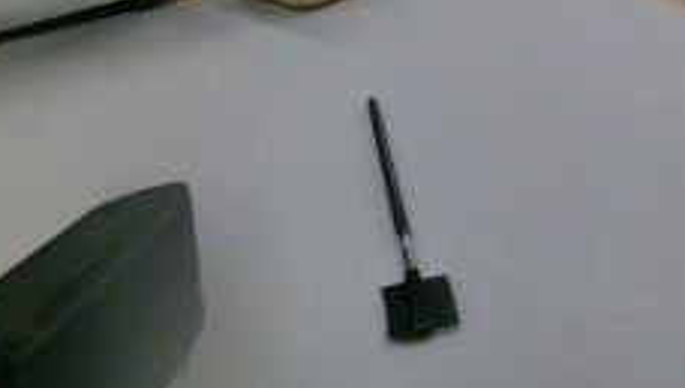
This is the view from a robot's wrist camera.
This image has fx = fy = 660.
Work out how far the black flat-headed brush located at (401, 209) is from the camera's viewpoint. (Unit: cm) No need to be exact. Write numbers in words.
Twenty-seven centimetres.
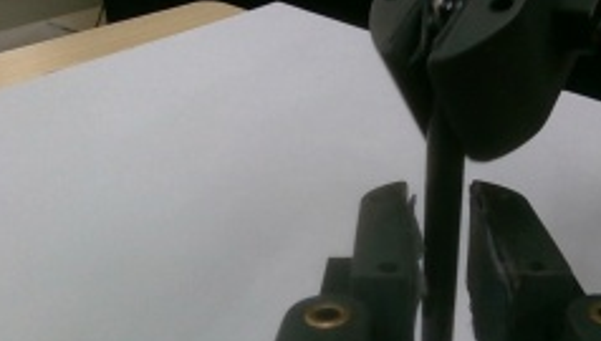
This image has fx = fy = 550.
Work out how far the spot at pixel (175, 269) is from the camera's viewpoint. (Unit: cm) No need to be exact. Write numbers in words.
Twenty-eight centimetres.
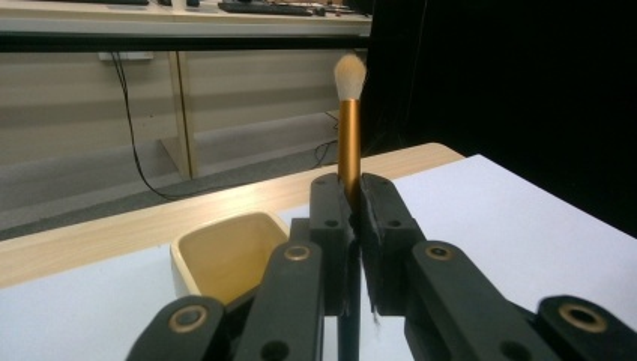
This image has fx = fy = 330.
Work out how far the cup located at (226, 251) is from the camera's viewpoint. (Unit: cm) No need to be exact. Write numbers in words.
Twenty-six centimetres.
